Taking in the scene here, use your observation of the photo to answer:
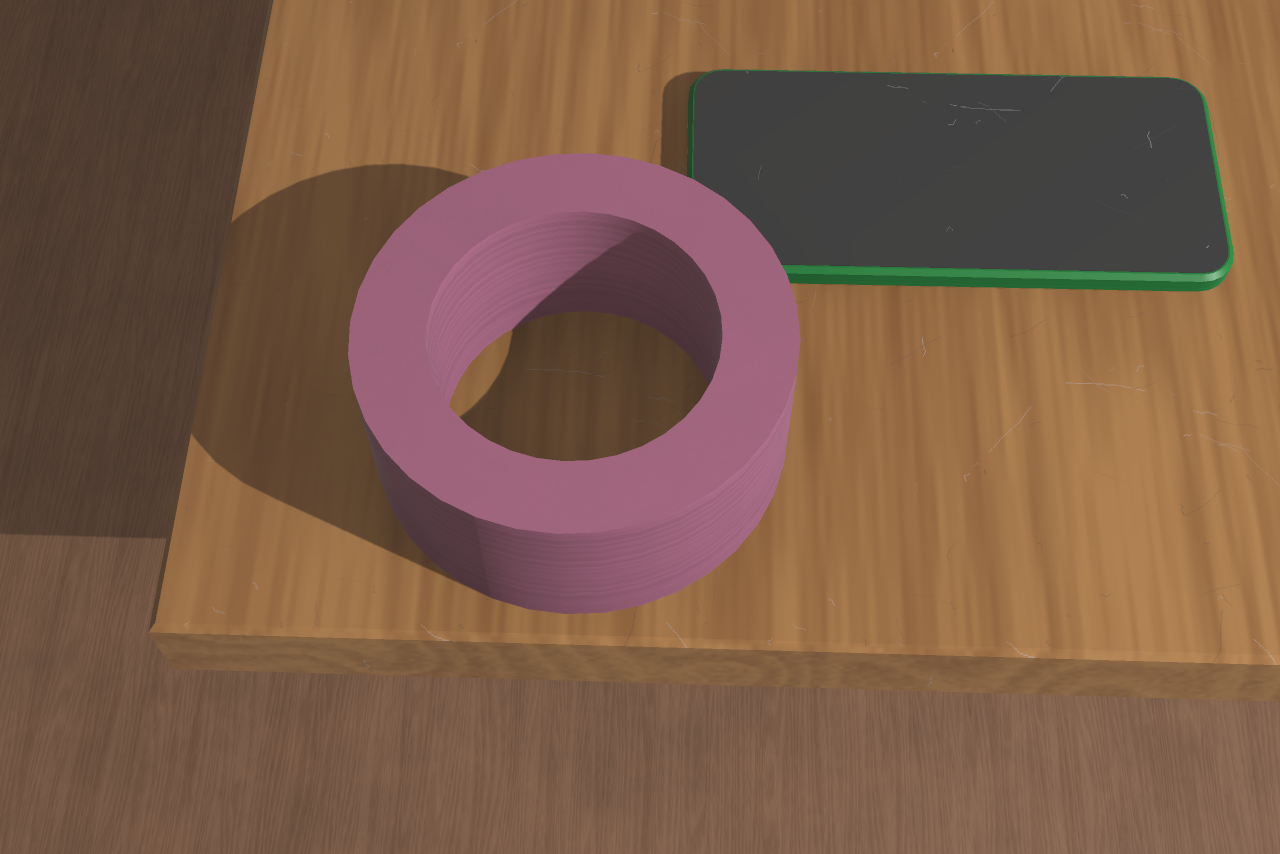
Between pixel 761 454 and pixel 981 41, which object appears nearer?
pixel 761 454

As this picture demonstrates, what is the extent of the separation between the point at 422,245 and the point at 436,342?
0.085 feet

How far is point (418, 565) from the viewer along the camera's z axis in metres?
0.453

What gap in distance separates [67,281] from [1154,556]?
109.7 centimetres

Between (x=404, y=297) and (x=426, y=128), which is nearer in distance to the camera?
(x=404, y=297)

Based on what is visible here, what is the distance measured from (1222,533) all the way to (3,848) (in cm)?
92.8

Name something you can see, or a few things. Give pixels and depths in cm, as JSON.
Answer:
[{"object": "phone", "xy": [968, 177], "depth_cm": 50.6}]

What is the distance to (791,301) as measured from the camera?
437 millimetres

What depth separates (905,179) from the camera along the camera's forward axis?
50.6 cm

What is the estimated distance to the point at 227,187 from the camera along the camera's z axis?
4.612ft

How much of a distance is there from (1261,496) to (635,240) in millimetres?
185

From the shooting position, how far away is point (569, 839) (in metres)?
1.132

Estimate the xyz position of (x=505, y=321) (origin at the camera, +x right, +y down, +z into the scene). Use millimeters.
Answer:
(-39, -30, 485)

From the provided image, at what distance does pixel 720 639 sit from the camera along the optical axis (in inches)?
17.41

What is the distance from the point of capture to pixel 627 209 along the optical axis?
1.482 ft

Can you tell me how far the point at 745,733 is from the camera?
116.8 cm

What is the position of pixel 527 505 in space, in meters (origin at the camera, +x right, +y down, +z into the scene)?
(-0.027, 0.019, 0.408)

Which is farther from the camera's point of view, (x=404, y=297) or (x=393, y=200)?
(x=393, y=200)
